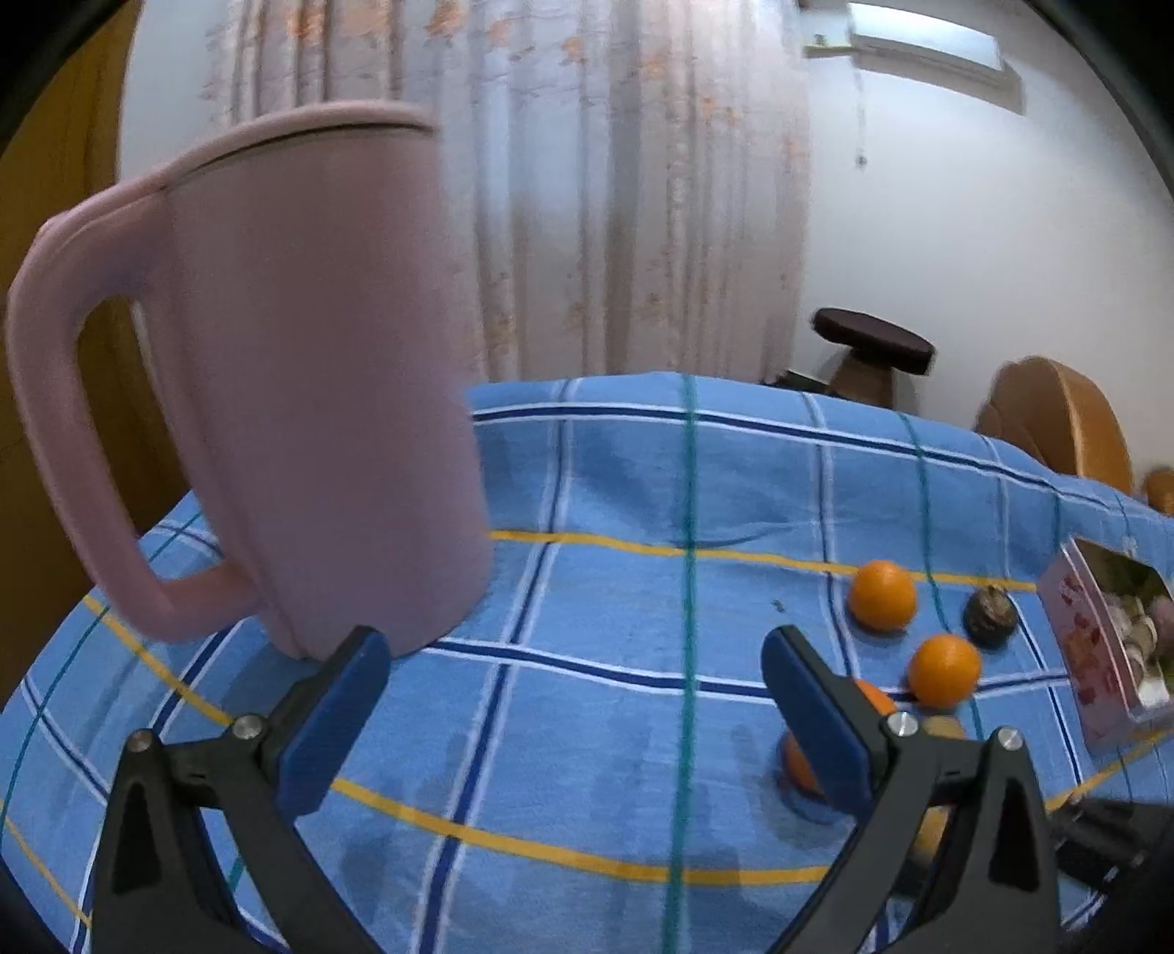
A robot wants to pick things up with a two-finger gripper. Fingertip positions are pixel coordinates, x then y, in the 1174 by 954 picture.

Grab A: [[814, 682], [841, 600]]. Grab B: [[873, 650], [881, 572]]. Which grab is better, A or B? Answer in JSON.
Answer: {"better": "B", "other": "finger_hits_object"}

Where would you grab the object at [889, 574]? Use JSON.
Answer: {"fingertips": [[837, 580], [922, 624]]}

